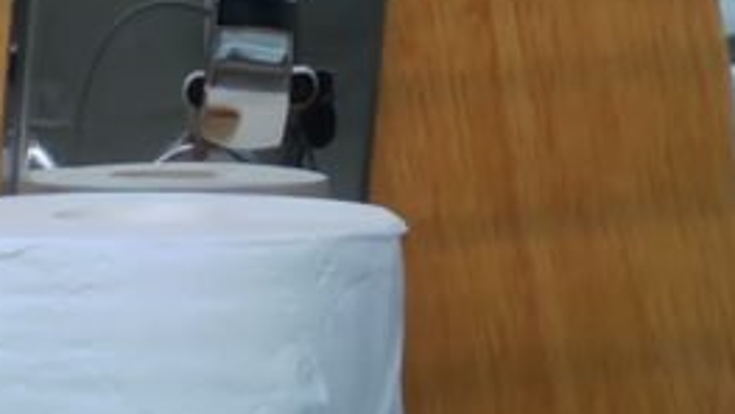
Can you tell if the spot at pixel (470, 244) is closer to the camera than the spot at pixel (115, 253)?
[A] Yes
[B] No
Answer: [B]
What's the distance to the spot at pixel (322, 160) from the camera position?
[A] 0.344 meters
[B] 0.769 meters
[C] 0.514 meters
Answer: [A]
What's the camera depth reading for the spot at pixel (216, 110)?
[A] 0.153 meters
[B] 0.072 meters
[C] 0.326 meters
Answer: [C]
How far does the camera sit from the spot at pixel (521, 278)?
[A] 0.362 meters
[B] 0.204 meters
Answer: [A]
